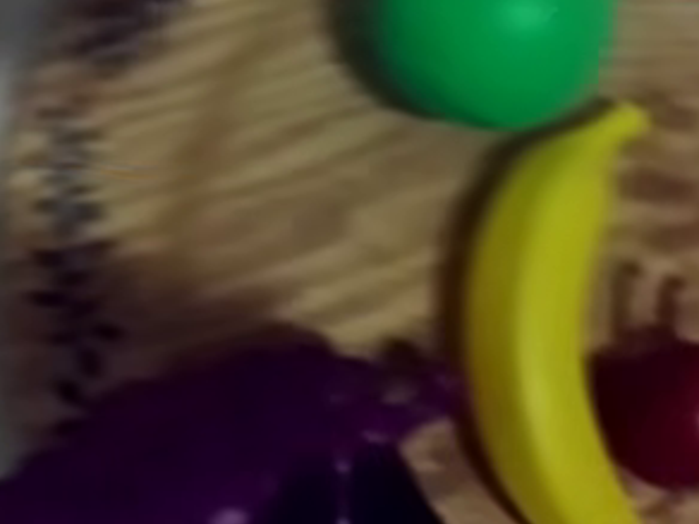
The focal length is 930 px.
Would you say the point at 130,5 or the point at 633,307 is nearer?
the point at 130,5

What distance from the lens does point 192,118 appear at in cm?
26.6

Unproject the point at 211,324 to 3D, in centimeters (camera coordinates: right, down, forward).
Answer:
(-4.1, 1.8, 27.4)

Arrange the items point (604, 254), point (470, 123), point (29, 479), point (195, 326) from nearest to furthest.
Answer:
point (29, 479) < point (470, 123) < point (195, 326) < point (604, 254)

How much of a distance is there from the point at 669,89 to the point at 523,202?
3.23 inches

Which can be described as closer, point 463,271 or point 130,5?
point 130,5

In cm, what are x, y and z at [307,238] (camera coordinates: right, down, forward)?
(-1.3, -0.7, 28.1)

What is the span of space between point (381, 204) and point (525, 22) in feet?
0.265

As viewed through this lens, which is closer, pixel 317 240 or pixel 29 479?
pixel 29 479

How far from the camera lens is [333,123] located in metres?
0.280

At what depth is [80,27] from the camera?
251 millimetres

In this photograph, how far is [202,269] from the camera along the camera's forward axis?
0.891ft

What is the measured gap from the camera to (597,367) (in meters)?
0.304

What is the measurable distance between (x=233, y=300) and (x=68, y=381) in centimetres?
5.5

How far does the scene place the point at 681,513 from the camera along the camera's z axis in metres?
0.314

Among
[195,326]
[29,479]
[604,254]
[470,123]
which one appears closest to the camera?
[29,479]

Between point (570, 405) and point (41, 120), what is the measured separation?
17.3cm

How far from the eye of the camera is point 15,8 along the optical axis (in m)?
0.258

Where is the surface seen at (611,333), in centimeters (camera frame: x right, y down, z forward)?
(9.0, 2.4, 30.8)

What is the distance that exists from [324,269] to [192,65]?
0.073 m

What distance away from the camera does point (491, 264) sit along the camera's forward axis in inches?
10.58

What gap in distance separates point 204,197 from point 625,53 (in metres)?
0.148

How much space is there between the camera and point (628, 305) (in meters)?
0.309
